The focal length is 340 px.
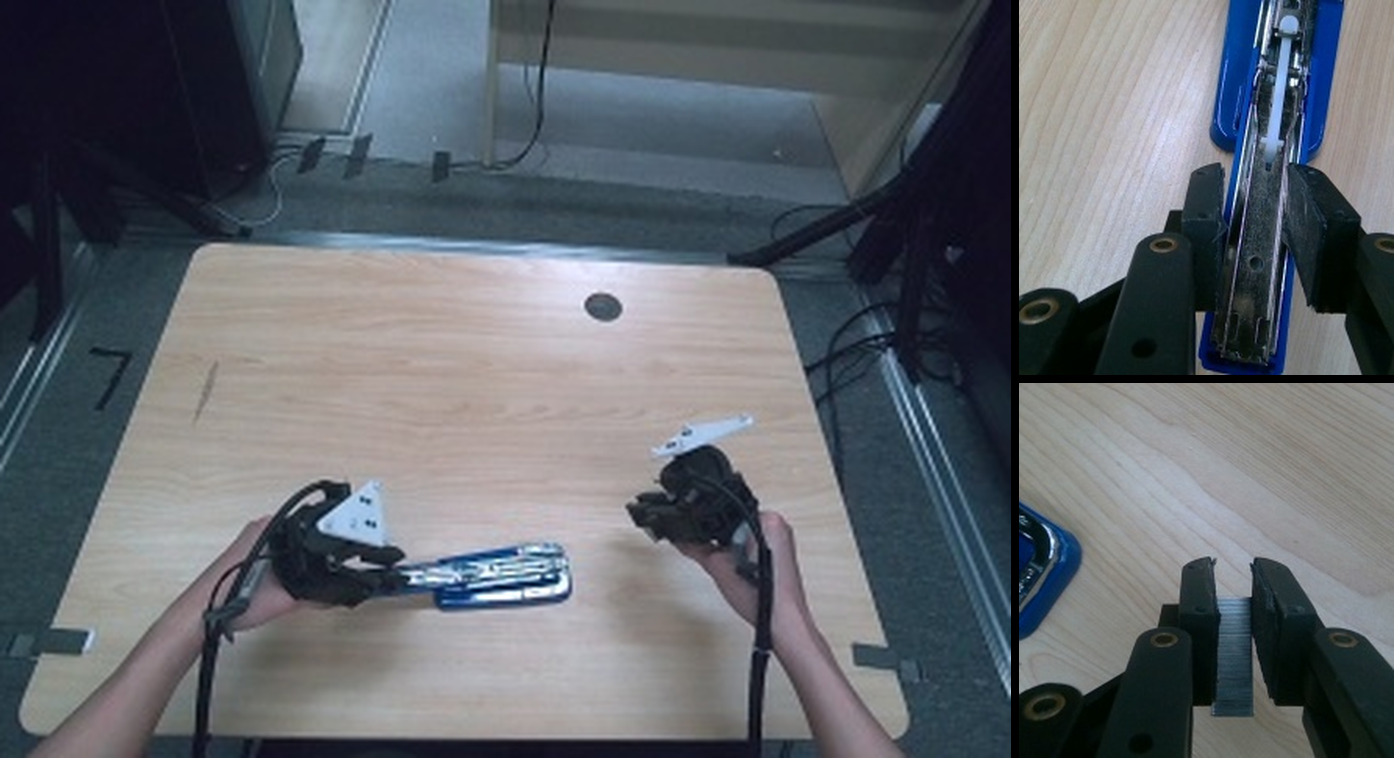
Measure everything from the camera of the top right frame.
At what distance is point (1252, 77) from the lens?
12.8 cm

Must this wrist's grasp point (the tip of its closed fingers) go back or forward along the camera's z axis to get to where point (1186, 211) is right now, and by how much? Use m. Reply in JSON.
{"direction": "back", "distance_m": 0.032}

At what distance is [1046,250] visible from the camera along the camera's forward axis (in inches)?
5.50

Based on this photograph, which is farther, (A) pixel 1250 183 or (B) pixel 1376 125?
(B) pixel 1376 125

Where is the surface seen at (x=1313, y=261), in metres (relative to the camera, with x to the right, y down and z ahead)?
(0.024, 0.017, 0.075)

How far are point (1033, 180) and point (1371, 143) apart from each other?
151 mm

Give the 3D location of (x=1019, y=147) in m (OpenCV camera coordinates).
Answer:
(-0.082, -0.018, 0.153)

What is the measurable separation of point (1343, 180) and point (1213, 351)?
0.091 metres

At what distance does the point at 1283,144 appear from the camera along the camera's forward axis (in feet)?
0.380

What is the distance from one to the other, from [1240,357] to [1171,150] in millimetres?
88

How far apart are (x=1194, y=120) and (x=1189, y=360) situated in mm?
121

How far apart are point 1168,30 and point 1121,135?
0.061m

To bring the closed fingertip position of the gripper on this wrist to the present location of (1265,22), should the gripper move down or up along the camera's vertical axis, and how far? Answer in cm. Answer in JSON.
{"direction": "up", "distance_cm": 6.9}

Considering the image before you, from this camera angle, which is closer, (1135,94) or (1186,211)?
(1186,211)

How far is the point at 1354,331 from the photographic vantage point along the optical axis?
72mm

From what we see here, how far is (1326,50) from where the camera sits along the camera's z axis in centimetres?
14.9

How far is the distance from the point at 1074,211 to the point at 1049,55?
3.18 inches

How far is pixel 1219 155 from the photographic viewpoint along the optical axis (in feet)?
0.497

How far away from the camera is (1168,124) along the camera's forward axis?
0.512 ft

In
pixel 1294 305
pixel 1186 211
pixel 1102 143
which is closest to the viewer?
pixel 1186 211

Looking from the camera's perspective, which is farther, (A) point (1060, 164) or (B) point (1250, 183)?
(A) point (1060, 164)

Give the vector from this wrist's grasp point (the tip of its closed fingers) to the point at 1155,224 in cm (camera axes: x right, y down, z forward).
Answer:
(-3.6, 1.3, 3.1)

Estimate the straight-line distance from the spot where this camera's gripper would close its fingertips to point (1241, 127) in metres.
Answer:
0.027

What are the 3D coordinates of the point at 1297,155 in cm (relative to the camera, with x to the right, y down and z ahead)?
(3.1, -1.1, 11.4)

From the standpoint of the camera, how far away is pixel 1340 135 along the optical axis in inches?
6.06

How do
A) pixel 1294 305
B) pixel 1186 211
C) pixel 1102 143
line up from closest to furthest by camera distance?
pixel 1186 211 < pixel 1294 305 < pixel 1102 143

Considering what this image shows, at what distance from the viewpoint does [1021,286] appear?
0.136m
